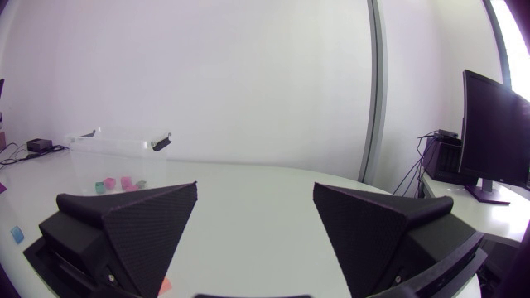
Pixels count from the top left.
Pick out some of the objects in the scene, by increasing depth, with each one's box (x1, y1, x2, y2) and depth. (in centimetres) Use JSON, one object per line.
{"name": "orange block", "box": [158, 277, 172, 296], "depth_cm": 18.1}
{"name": "clear plastic bin", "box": [66, 127, 171, 195], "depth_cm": 32.2}
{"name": "green cube", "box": [95, 182, 105, 195], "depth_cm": 32.7}
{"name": "pink cube", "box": [104, 178, 116, 190], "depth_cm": 32.8}
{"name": "pink cube", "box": [121, 176, 132, 190], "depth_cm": 33.3}

